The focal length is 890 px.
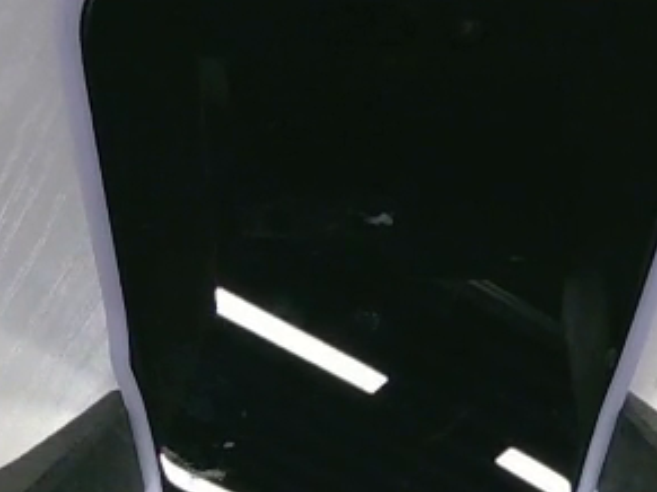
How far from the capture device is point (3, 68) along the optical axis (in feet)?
0.365

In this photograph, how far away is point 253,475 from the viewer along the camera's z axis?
0.463ft

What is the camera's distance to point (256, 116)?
4.07 inches

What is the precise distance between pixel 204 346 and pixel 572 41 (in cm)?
6.4

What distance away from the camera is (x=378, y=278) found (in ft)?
0.381

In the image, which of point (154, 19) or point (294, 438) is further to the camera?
point (294, 438)

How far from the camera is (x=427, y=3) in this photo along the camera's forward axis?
94 mm

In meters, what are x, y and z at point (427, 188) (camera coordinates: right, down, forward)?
(0.012, -0.007, 0.108)

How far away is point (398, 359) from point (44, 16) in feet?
0.206

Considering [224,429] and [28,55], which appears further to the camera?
[224,429]

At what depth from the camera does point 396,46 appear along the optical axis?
9.7cm

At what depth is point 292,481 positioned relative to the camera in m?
0.142

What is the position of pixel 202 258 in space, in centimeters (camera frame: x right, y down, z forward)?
(-1.6, 0.2, 11.6)

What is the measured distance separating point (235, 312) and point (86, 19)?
0.141 ft

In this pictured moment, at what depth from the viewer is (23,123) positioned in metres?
0.116

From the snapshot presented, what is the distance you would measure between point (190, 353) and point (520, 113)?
2.25 inches

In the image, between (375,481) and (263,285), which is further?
(375,481)
